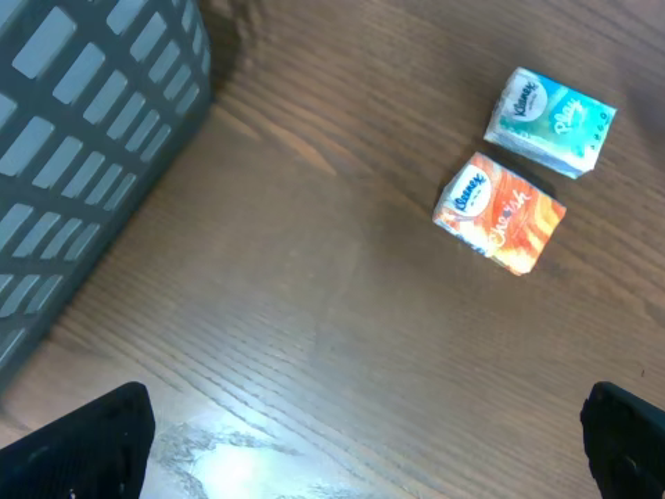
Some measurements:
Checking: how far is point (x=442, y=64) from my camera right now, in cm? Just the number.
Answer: 33.8
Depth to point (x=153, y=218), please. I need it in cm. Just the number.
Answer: 33.2
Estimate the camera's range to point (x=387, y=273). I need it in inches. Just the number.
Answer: 12.5
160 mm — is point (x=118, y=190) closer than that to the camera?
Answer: No
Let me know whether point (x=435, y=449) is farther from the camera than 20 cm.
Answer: Yes
